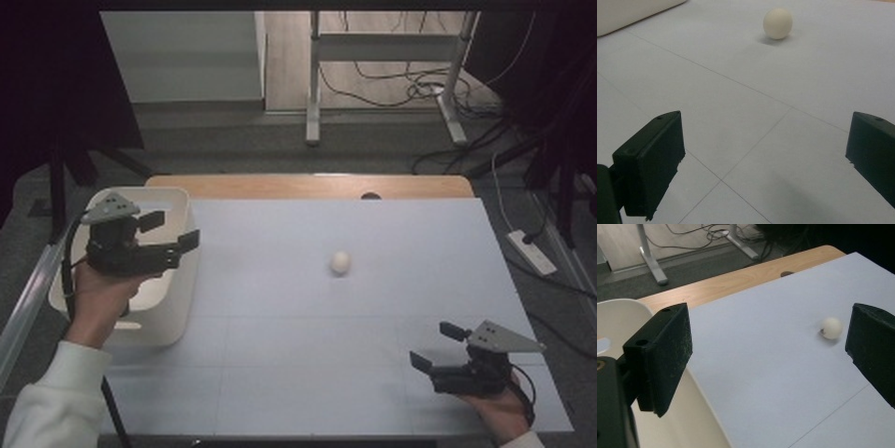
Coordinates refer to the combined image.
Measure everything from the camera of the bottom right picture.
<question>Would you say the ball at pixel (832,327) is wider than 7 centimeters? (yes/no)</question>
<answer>no</answer>
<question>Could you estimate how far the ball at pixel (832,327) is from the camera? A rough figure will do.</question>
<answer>Depth: 0.39 meters.</answer>
